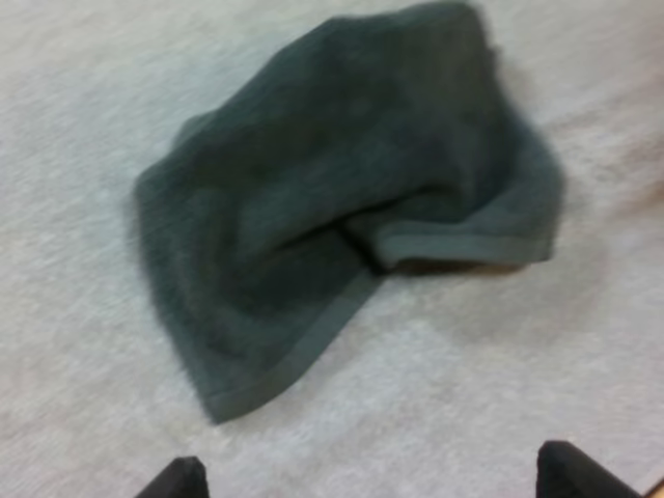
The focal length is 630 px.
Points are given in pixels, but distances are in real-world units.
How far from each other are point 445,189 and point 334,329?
10.6cm

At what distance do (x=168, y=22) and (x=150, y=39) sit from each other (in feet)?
0.055

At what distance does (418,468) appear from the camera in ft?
0.966

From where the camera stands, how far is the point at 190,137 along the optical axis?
33.0 centimetres

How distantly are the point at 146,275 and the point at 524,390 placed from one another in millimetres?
195

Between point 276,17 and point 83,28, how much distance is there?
0.109 m

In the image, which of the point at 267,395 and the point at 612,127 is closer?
the point at 267,395

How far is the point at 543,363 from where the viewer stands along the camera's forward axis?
1.083 ft

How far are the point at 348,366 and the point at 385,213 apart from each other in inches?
3.47

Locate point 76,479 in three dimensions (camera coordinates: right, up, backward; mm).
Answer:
(-110, -90, -261)

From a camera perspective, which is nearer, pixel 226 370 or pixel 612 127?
pixel 226 370

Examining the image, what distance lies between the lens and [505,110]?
392mm

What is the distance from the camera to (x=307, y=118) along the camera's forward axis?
1.118 feet

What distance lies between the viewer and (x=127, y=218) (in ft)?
1.017

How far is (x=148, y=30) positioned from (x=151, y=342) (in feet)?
0.595

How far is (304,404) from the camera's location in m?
0.294

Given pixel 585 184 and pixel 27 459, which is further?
pixel 585 184

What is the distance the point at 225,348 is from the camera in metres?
0.296

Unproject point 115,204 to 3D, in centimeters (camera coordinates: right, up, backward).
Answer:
(-11.2, 2.7, -31.1)

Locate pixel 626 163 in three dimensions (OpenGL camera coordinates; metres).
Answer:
(0.176, 0.061, -0.399)

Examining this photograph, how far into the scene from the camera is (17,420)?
0.866 ft
